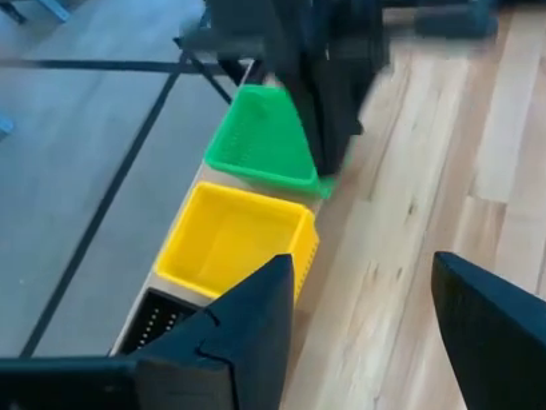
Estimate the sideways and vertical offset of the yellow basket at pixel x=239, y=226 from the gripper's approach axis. 11.3cm to the left, then 15.9cm down.
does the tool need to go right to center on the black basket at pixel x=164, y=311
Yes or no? No.
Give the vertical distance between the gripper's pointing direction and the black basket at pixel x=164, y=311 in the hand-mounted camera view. 22.7cm down.
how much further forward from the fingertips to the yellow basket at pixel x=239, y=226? 39.2cm.
